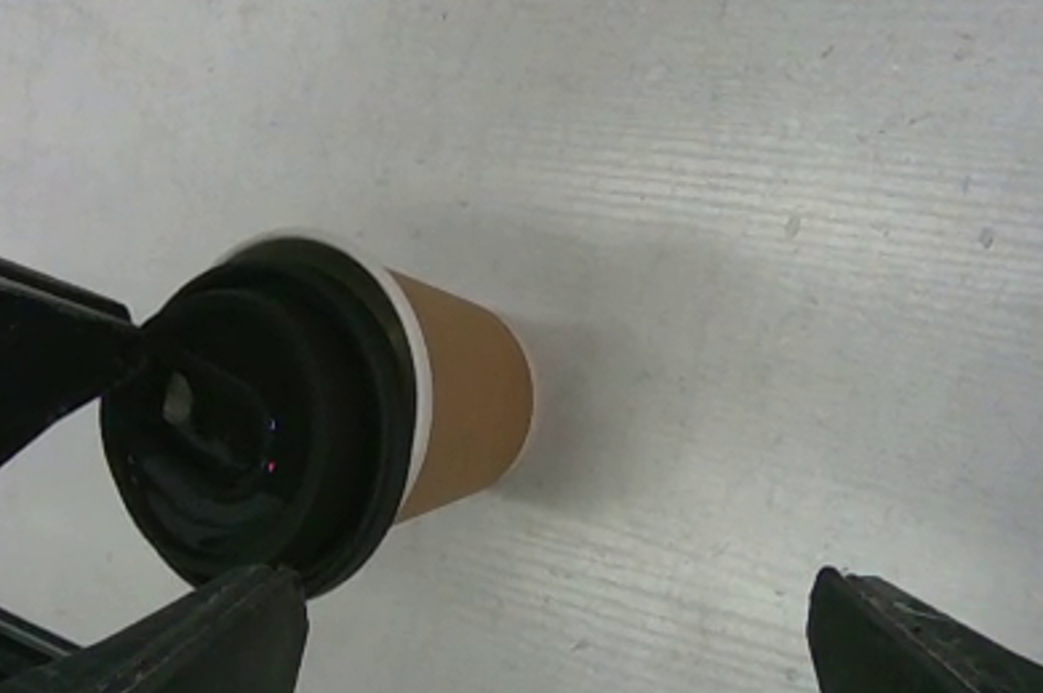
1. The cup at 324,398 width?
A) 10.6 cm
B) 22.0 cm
A
